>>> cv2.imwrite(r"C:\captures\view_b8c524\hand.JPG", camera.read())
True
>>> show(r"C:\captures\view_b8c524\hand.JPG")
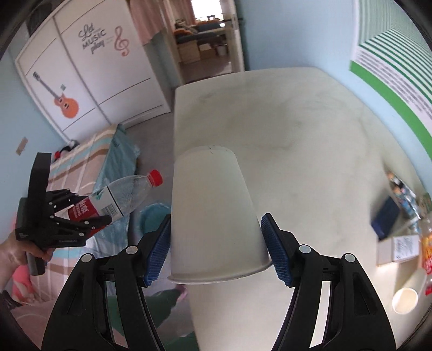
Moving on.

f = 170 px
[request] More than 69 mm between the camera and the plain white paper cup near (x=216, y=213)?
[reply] yes
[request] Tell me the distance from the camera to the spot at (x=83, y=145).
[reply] 1105 mm
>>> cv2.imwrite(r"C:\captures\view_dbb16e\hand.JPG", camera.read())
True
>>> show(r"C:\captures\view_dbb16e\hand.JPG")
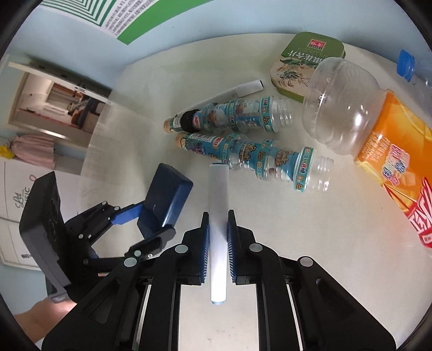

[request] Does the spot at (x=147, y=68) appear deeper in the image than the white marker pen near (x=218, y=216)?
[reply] yes
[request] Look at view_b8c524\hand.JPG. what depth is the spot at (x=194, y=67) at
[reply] 2770 mm
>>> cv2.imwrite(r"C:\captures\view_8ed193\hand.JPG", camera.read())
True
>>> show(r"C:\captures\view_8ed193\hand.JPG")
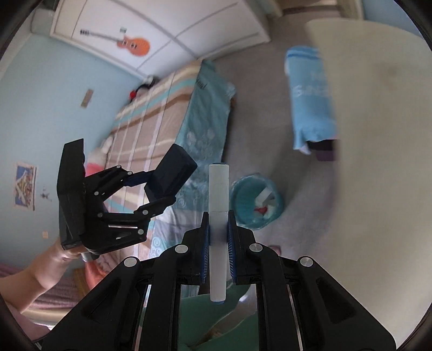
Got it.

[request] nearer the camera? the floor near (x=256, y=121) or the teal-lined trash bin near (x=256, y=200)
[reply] the teal-lined trash bin
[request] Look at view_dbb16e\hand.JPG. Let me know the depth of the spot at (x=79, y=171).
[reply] 1514 mm
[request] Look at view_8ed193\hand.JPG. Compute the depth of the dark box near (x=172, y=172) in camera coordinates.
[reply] 220 mm
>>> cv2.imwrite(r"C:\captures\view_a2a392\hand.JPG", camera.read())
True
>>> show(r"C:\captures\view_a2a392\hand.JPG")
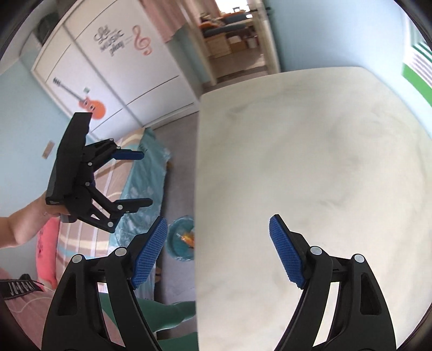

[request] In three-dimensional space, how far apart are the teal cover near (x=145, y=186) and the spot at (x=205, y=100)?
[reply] 804 mm
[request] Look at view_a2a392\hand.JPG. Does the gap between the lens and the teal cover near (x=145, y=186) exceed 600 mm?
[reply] yes
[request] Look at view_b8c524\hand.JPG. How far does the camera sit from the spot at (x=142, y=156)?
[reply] 1489 mm
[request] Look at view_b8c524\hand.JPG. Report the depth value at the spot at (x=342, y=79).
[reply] 473 mm
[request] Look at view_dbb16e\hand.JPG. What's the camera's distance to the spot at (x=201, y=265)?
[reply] 74 mm
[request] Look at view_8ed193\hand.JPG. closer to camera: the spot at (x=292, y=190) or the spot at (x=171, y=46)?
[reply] the spot at (x=292, y=190)
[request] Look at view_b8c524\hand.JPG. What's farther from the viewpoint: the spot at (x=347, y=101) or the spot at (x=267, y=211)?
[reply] the spot at (x=347, y=101)
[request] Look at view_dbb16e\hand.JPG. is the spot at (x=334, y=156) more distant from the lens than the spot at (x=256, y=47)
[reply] no
